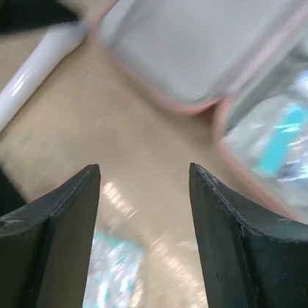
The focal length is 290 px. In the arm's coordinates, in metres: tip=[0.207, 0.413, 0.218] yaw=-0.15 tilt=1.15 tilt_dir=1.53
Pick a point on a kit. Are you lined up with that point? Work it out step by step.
Kit: at (214, 21)
Where the gripper would land if it went straight down: (184, 194)
Offset right in the image ≈ 0.046 m
Offset up in the image ≈ 0.179 m
Image right, in the arm's axes = (cos(yaw), sin(yaw)) = (cos(-0.15), sin(-0.15)) = (0.989, -0.149)
Image up, in the arm's axes = (-sin(yaw), cos(yaw)) = (0.149, 0.989)
Move = offset right * image right + offset up * image up = 0.046 * (0.989, -0.149) + 0.179 * (0.149, 0.989) = (0.072, 0.170) m
Goal = tip + move = (0.207, 0.413) + (0.072, 0.170) = (0.279, 0.583) m
Length of the move = sqrt(0.072^2 + 0.170^2) = 0.185 m
Lined up (within 0.02 m)? 0.185 >= 0.02, so no
